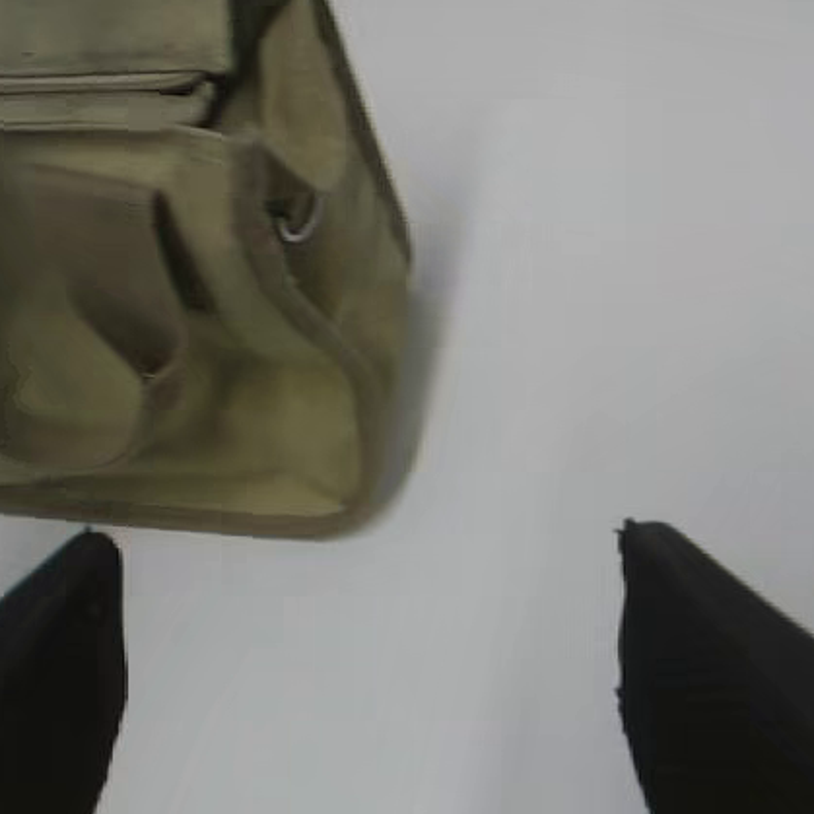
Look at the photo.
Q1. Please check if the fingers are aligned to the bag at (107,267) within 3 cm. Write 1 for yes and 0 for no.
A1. 0

